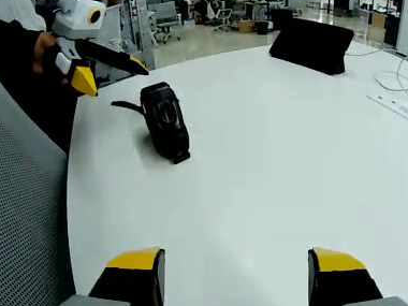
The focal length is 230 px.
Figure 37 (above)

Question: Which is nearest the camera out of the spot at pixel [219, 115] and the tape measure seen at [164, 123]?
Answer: the tape measure seen at [164, 123]

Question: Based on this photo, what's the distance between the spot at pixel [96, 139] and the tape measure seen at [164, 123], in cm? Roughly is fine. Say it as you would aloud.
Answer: seventeen centimetres

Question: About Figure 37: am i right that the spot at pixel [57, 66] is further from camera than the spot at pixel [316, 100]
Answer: no

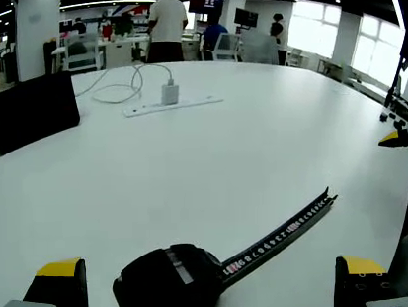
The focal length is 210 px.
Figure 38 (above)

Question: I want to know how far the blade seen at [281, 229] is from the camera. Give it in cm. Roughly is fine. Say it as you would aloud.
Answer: twenty-four centimetres

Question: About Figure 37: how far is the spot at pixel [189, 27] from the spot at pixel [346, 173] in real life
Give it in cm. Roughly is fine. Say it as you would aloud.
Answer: five hundred forty-one centimetres

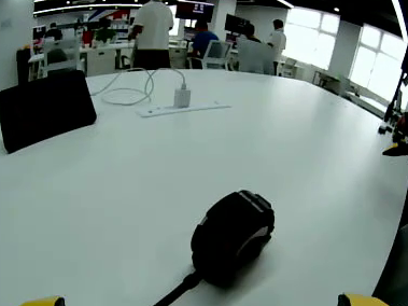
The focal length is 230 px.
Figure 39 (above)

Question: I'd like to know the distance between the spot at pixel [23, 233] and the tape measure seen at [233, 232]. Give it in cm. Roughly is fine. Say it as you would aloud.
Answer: twenty-six centimetres

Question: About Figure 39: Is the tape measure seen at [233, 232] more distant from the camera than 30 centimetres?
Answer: no

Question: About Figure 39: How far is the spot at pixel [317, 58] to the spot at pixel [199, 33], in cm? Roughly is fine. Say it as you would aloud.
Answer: three hundred sixty-five centimetres

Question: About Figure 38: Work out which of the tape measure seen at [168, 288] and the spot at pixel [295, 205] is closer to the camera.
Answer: the tape measure seen at [168, 288]

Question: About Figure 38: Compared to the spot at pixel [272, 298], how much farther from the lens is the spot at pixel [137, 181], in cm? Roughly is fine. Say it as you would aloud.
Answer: thirteen centimetres

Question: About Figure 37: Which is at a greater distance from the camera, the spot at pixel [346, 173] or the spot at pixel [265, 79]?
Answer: the spot at pixel [265, 79]

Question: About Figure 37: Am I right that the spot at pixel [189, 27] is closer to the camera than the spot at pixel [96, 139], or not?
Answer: no

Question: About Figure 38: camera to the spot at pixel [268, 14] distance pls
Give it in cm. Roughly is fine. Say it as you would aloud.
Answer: five hundred fifty centimetres

